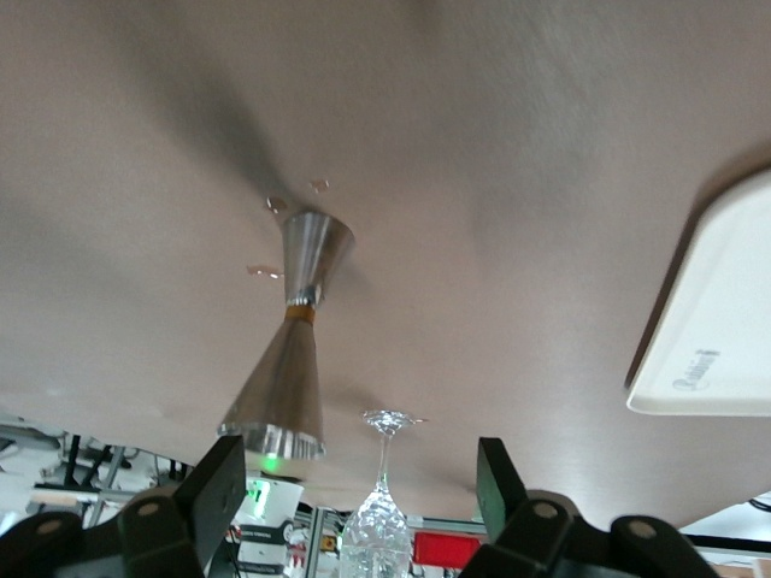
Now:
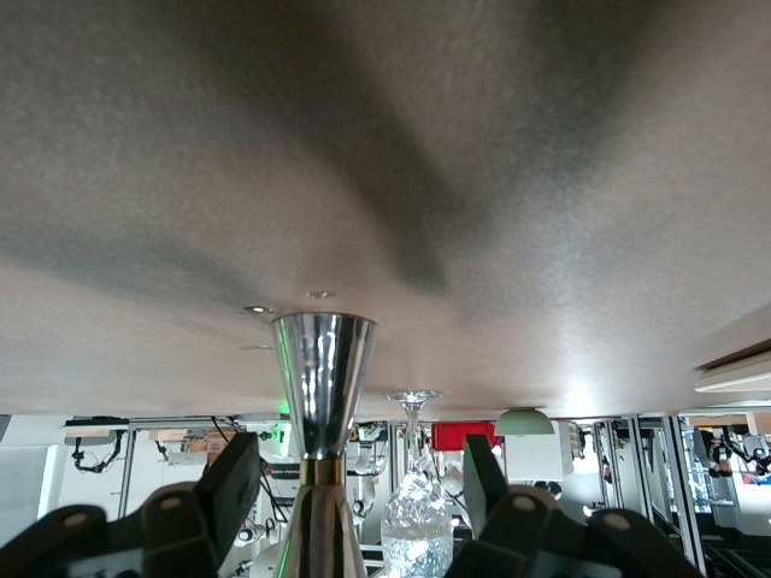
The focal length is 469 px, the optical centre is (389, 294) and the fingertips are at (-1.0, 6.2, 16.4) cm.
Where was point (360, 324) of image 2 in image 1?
[344, 234]
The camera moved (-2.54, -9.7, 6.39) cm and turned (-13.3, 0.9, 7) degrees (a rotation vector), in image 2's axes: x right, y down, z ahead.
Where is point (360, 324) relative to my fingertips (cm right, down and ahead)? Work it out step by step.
Same point in image 1: (344, 234)
Lens distortion: small
Without the rotation = (344, 234) rotated by (13.3, -0.9, -7) degrees = (319, 125)
Parallax in y = 125 - 324 = -199 px
Pixels from centre = 125 - 294 = -169 px
Depth = (focal length × move down - pixels from centre × move ahead) / parallax = (469 × (-9.7) - (-169) × 6.39) / (-199) = (-4549.3 - (-1079.91)) / (-199) = -3469.39 / (-199) = 17.4 cm
Right of the camera = (x - centre x) × depth / focal length = (360 - 389) × 17.4 / 469 = -1.1 cm
Down from the camera = (y - centre y) × depth / focal length = (324 - 294) × 17.4 / 469 = 1.1 cm
From the fingertips = (right, down, depth) - fingertips = (-1.1, 1.1, 17.4) - (-1.0, 6.2, 16.4) = (-0.1, -5.1, 1.0) cm
Is that point where the fingertips would close? no
